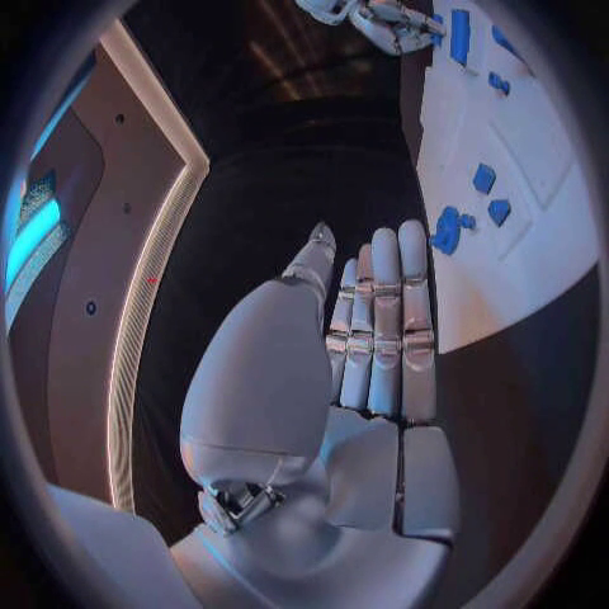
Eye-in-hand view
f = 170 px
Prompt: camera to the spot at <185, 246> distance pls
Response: 45.0 inches.

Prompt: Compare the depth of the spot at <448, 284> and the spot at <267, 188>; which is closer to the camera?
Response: The spot at <448, 284>.

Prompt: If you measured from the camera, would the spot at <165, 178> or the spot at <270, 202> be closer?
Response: The spot at <270, 202>.

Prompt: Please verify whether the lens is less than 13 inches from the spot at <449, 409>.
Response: Yes.

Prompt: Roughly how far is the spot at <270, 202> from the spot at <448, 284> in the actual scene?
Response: 33.9 inches.

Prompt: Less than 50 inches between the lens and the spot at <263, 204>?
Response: Yes.

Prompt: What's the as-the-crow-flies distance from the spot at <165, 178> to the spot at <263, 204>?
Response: 46.1 inches.

